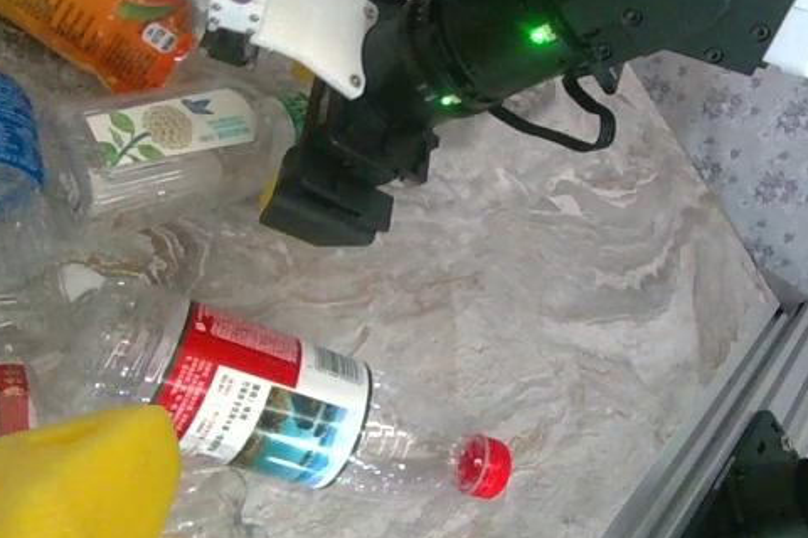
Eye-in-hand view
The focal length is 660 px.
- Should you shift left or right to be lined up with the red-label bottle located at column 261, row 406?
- Left
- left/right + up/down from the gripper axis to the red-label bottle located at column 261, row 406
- Left 0.103 meters, then down 0.130 meters
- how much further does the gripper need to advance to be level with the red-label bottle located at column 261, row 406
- 0.145 meters
